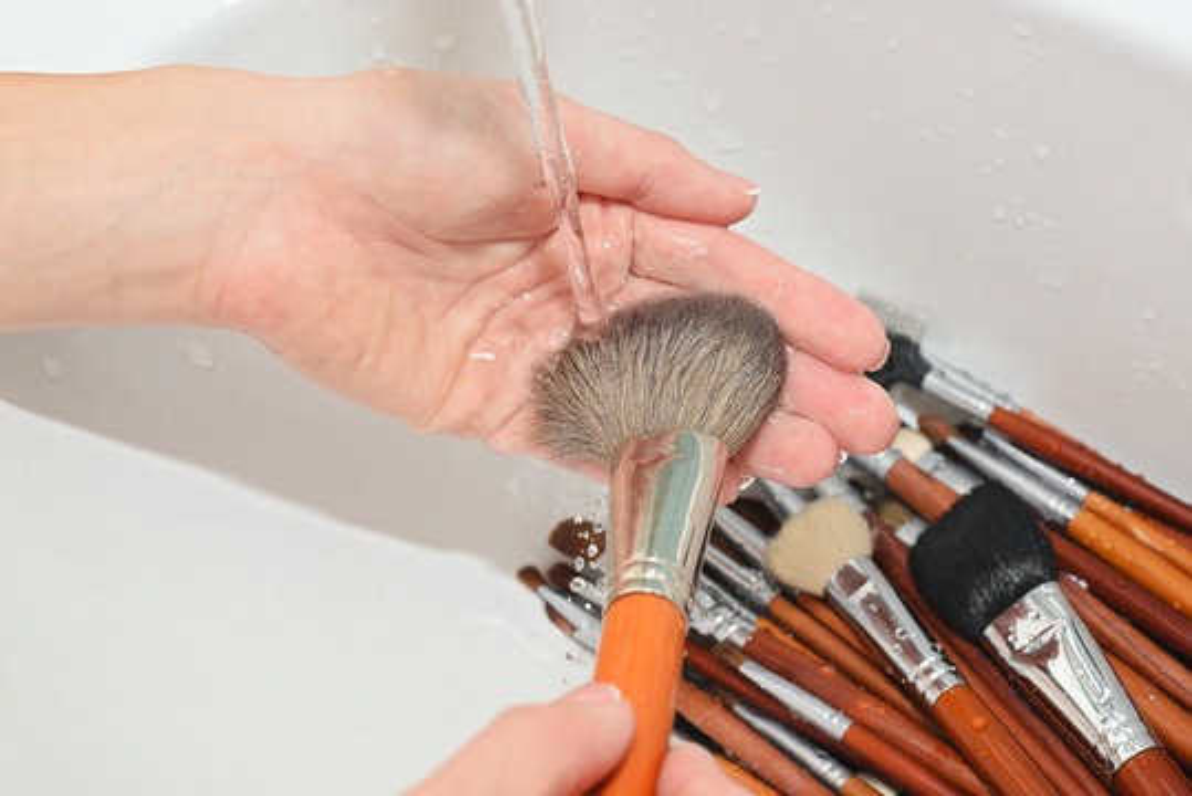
(1) depth from camera for the gray brush bristles
In inches, please.
Solution: 18.7
(2) I want to know how far the gray brush bristles @ (662,376) is from the silver ferrule ring @ (1069,673). In inches, please.
Solution: 5.6
(3) Figure out whether point (691,520) or point (288,487) is nearer the camera.
Solution: point (691,520)
